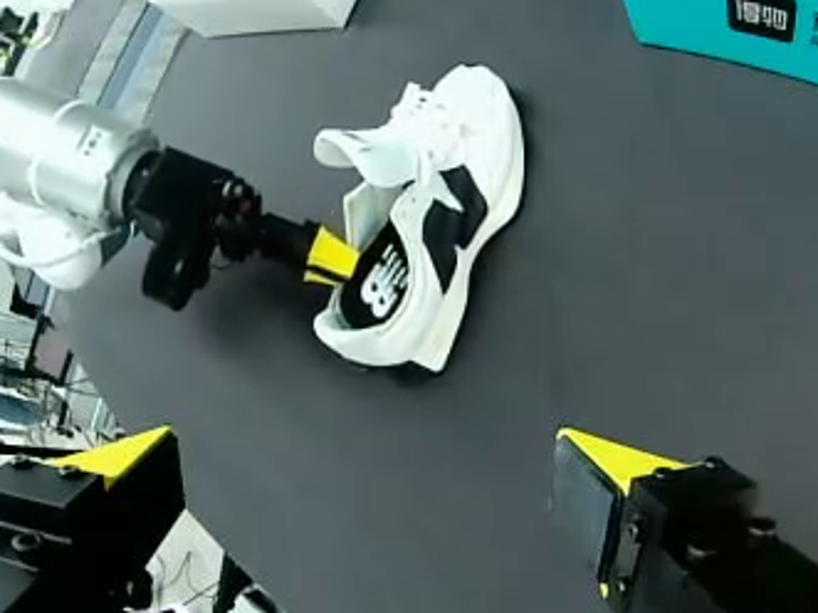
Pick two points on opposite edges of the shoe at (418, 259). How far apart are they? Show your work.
Real size ~ 24.1 cm
Edges: (418, 90), (418, 364)
Size in the image = 364 - 90 = 274 px
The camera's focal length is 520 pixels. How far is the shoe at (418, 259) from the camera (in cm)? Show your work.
Depth = focal length * real size / size in the image = 520 * 24.1 / 274 = 45.7 cm
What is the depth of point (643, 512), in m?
0.063
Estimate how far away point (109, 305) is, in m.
0.853
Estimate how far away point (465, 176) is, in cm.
42.5
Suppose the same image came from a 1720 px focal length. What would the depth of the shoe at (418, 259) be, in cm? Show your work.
Depth = focal length * real size / size in the image = 1720 * 24.1 / 274 = 151.3 cm
